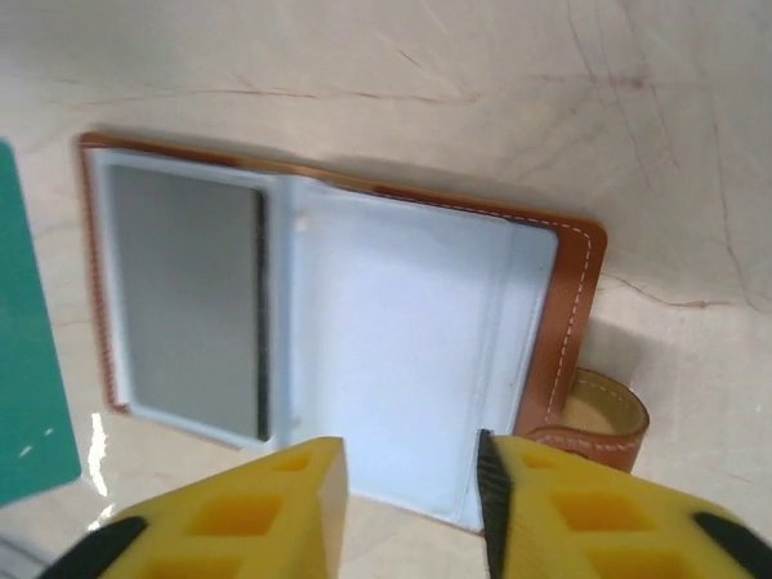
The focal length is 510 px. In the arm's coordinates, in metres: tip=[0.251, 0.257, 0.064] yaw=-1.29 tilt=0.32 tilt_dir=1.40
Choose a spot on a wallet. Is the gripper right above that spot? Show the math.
Wallet: at (413, 334)
Spot straight below the gripper: (461, 353)
Gap right in the image ≈ -0.013 m
Gap up in the image ≈ 0.005 m
Image right, in the arm's axes = (cos(yaw), sin(yaw)) = (cos(-1.29), sin(-1.29)) = (0.277, -0.961)
Image up, in the arm's axes = (-sin(yaw), cos(yaw)) = (0.961, 0.277)
Move = gap right × image right + gap up × image up = -0.013 × (0.277, -0.961) + 0.005 × (0.961, 0.277) = (0.001, 0.014) m
Target = tip + move = (0.251, 0.257) + (0.001, 0.014) = (0.252, 0.271) m
Distance to move = √(0.001² + 0.014²) = 0.014 m
Lined up (within 0.02 m)? 0.014 < 0.02, so yes
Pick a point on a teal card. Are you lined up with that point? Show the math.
Teal card: at (26, 347)
Spot straight below the gripper: (461, 353)
Gap right in the image ≈ -0.084 m
Gap up in the image ≈ 0.015 m
Image right, in the arm's axes = (cos(yaw), sin(yaw)) = (cos(-1.29), sin(-1.29)) = (0.277, -0.961)
Image up, in the arm's axes = (-sin(yaw), cos(yaw)) = (0.961, 0.277)
Move = gap right × image right + gap up × image up = -0.084 × (0.277, -0.961) + 0.015 × (0.961, 0.277) = (-0.009, 0.085) m
Target = tip + move = (0.251, 0.257) + (-0.009, 0.085) = (0.242, 0.342) m
Distance to move = √((-0.009)² + 0.085²) = 0.085 m
Lined up (within 0.02 m)? 0.085 ≥ 0.02, so no
